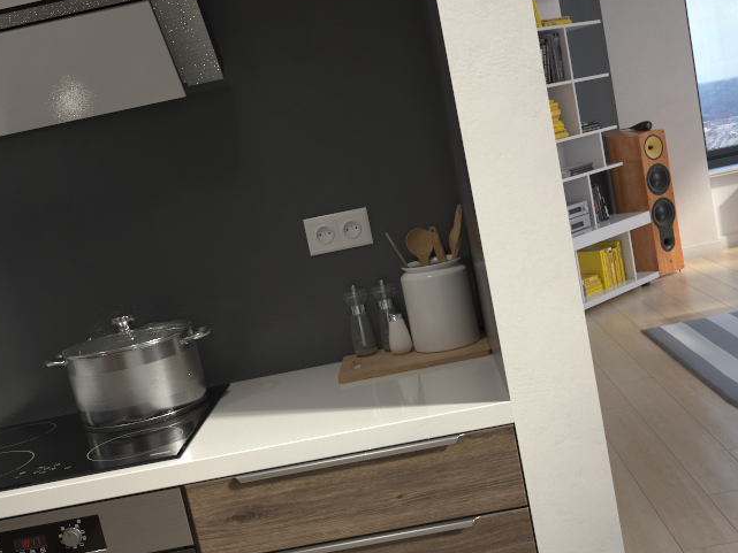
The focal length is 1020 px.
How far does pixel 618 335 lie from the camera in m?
5.72

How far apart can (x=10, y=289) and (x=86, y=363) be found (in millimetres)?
407

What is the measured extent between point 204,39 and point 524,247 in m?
0.85

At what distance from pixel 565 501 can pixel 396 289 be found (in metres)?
0.73

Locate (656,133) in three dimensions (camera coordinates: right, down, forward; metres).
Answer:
(1.97, -0.97, 7.04)

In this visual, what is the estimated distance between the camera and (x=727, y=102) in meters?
7.95

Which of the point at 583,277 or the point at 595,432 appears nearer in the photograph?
the point at 595,432

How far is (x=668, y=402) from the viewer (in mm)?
4330

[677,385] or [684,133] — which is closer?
[677,385]

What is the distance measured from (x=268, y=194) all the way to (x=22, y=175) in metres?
0.56

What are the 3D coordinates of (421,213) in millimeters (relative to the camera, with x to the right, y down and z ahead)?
(120, -143, 2325)

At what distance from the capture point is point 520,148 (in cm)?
170

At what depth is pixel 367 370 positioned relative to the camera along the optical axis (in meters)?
2.17

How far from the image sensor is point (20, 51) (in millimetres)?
2113

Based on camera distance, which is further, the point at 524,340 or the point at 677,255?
the point at 677,255

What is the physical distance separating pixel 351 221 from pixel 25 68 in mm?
761

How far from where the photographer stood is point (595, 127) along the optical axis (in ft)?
22.5

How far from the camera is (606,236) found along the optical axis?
259 inches

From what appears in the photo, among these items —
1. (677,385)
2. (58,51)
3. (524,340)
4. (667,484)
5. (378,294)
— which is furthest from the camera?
(677,385)

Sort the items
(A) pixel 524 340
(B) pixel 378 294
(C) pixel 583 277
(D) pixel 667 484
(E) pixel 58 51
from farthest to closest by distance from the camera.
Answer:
(C) pixel 583 277 > (D) pixel 667 484 > (B) pixel 378 294 > (E) pixel 58 51 > (A) pixel 524 340

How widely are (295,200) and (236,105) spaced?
25cm

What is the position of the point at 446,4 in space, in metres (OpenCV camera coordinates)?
(0.12, -0.44, 1.68)

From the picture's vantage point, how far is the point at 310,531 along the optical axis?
5.93ft
